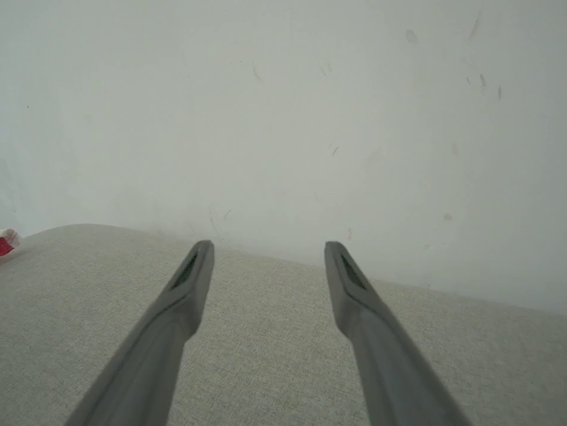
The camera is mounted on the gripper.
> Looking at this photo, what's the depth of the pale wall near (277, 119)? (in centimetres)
41.8 cm
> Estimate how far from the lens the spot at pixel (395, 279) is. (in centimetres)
45.2 cm
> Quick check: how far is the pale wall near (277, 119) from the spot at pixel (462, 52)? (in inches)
9.0 in
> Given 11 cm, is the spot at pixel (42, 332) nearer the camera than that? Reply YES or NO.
NO
